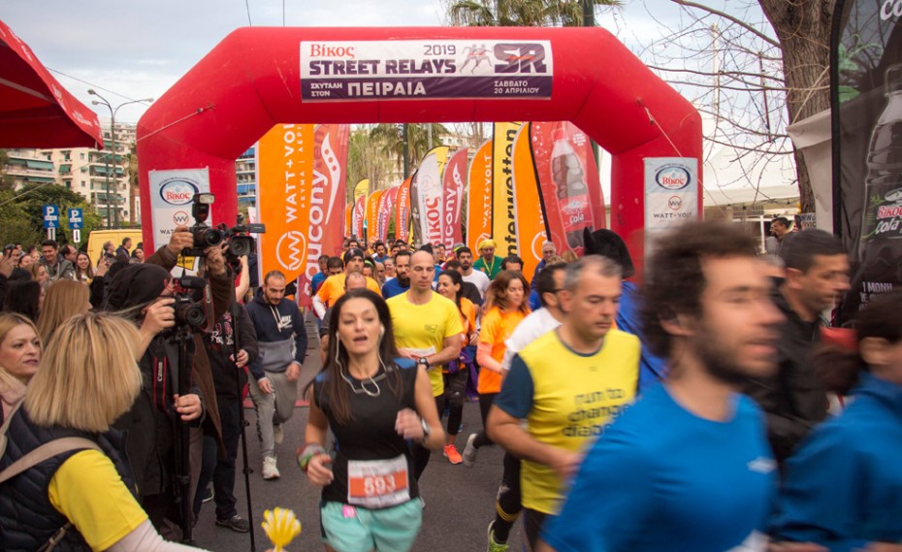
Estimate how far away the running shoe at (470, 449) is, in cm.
548.8
